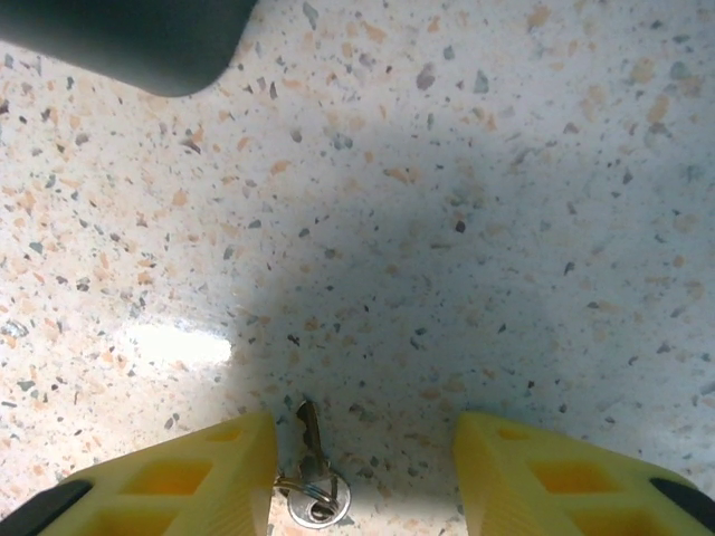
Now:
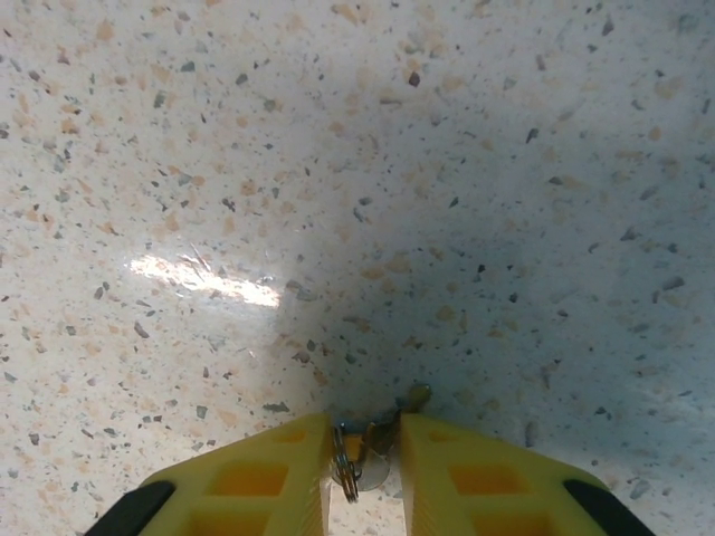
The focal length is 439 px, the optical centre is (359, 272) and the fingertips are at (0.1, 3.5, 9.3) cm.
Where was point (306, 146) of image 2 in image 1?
[365, 287]
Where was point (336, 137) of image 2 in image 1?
[392, 278]
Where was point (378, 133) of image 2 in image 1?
[430, 273]
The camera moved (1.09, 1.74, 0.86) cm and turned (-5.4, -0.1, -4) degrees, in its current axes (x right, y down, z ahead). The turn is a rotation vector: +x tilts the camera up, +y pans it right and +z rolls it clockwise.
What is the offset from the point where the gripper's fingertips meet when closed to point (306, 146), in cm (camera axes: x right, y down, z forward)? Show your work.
Match in image 1: (365, 287)
Lens distortion: small
With the camera's turn undone = (365, 287) rotated by (5.4, 0.1, 4) degrees = (366, 246)
Disparity in y = 246 − 146 = 100 px
Pixels from centre = 246 − 272 = -26 px
Depth = (focal length × move down − pixels from centre × move ahead) ÷ disparity = (439 × 1.74 − (-26) × 0.86) ÷ 100 = (763.86 − (-22.36)) ÷ 100 = 786.22 ÷ 100 = 7.9 cm
Right of the camera = (x − centre x) × depth ÷ focal length = (306 − 359) × 7.9 ÷ 439 = -1.0 cm
Down from the camera = (y − centre y) × depth ÷ focal length = (146 − 272) × 7.9 ÷ 439 = -2.3 cm
Offset = (right, down, depth) − fingertips = (-1.0, -2.3, 7.9) − (0.1, 3.5, 9.3) = (-1.1, -5.8, -1.4) cm
If I closed now, would that point be between the fingertips? no
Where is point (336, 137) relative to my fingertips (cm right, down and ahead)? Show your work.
Match in image 1: (392, 278)
Lens distortion: small
With the camera's turn undone = (392, 278) rotated by (5.4, 0.1, 4) degrees = (394, 239)
Disparity in y = 239 − 137 = 102 px
Pixels from centre = 239 − 272 = -33 px
Depth = (focal length × move down − pixels from centre × move ahead) ÷ disparity = (439 × 1.74 − (-33) × 0.86) ÷ 102 = (763.86 − (-28.38)) ÷ 102 = 792.24 ÷ 102 = 7.8 cm
Right of the camera = (x − centre x) × depth ÷ focal length = (336 − 359) × 7.8 ÷ 439 = -0.4 cm
Down from the camera = (y − centre y) × depth ÷ focal length = (137 − 272) × 7.8 ÷ 439 = -2.4 cm
Offset = (right, down, depth) − fingertips = (-0.4, -2.4, 7.8) − (0.1, 3.5, 9.3) = (-0.5, -5.9, -1.5) cm
If I closed now, would that point be between the fingertips? no
